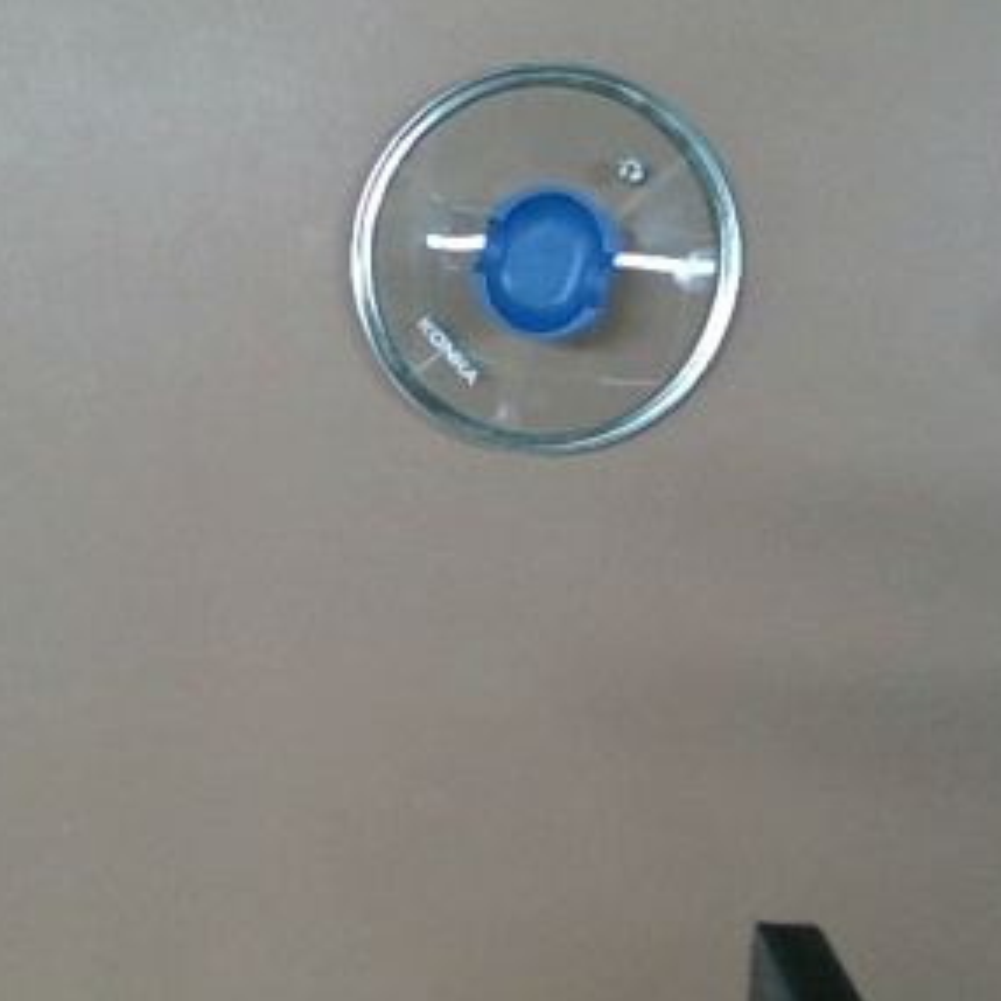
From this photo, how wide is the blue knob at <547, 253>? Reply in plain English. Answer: I'd say 5.2 cm.
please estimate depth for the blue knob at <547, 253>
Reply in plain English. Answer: Its depth is about 55.8 cm.
